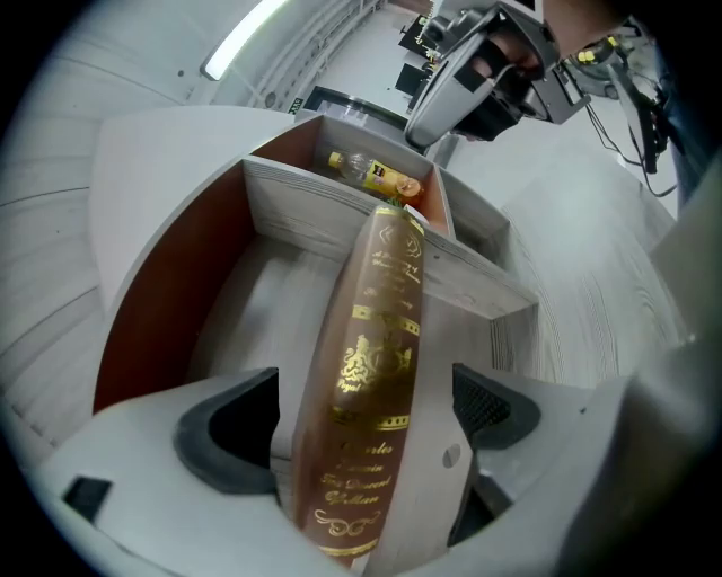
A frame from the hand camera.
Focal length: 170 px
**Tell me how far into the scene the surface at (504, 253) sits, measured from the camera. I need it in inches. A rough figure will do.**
Maybe 15 in.

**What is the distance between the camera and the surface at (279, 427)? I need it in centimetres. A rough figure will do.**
Looks like 16 cm.

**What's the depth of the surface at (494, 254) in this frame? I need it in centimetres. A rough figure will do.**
Maybe 41 cm.

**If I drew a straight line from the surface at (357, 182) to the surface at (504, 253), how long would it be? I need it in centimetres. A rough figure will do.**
I'd say 43 cm.

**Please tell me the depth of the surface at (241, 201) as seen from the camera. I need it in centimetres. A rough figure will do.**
About 18 cm from the camera.

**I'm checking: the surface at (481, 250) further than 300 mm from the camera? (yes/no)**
Yes.

